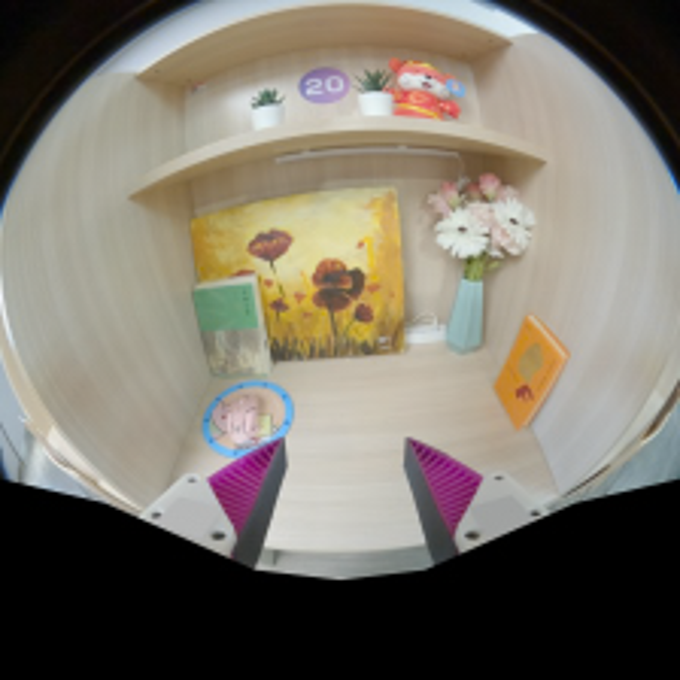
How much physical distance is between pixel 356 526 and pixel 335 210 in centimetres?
59.2

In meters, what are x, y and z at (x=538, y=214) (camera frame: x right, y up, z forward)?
(0.359, 0.227, 0.334)

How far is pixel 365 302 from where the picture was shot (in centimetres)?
60.0

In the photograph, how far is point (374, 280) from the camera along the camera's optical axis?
0.580m

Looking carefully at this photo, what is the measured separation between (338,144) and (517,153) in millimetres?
330

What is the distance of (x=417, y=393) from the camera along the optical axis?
551 millimetres

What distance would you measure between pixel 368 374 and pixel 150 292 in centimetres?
51.1

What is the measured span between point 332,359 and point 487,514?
604 mm

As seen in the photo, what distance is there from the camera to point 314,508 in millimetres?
362

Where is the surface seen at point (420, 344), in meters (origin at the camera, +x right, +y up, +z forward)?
(0.212, -0.014, 0.686)

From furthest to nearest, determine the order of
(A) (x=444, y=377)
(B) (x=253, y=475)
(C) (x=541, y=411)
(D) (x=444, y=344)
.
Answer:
(D) (x=444, y=344)
(A) (x=444, y=377)
(C) (x=541, y=411)
(B) (x=253, y=475)

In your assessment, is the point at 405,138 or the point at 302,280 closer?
the point at 405,138

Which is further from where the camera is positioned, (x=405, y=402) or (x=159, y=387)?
(x=405, y=402)

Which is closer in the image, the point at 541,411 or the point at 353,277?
the point at 541,411

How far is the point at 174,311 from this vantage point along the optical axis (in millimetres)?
500

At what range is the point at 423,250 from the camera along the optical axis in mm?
617

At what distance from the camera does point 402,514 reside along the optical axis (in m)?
0.338

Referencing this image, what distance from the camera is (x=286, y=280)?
1.935 ft

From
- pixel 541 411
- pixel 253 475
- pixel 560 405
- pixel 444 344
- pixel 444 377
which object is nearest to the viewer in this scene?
pixel 253 475

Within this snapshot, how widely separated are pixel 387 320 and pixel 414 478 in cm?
51.3

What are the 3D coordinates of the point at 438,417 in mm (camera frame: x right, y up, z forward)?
(196, -156, 491)

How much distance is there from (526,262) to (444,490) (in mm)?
505

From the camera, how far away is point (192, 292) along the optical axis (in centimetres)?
56.7
